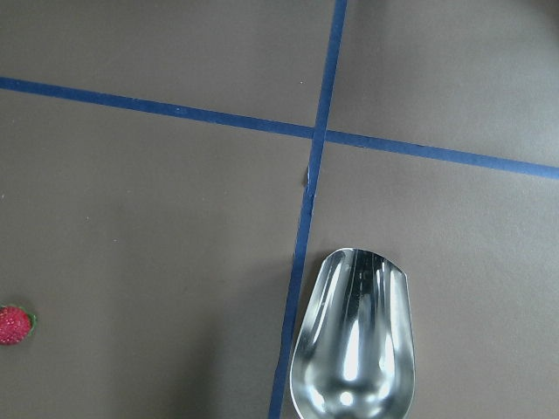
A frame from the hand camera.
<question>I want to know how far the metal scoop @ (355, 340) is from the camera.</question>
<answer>0.327 metres</answer>
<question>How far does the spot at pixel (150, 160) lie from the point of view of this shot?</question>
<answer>0.346 metres</answer>
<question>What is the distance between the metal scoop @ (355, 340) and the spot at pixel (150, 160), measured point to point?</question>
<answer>0.228 metres</answer>
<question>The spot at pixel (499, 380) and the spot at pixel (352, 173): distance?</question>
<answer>0.225 metres</answer>
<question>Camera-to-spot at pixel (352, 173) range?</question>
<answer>0.352 metres</answer>
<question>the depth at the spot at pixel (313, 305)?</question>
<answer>0.332 metres</answer>
